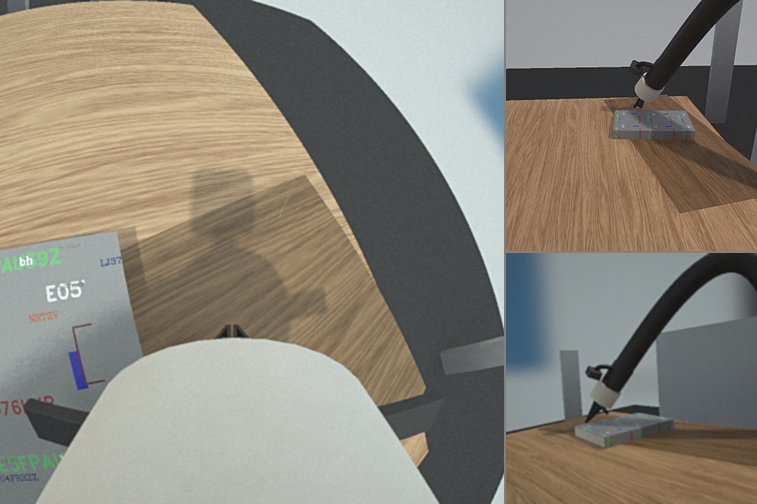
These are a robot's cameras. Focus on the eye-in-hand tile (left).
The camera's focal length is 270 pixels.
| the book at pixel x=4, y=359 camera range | 3.0 in |
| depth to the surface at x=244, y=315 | 6.5 in |
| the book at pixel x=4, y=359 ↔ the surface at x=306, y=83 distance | 115.7 in |
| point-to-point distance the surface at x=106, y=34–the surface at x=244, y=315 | 13.6 in |
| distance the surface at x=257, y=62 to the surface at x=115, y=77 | 99.4 in |
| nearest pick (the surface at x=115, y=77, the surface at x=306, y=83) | the surface at x=115, y=77 |
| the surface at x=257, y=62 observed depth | 83.7 in |
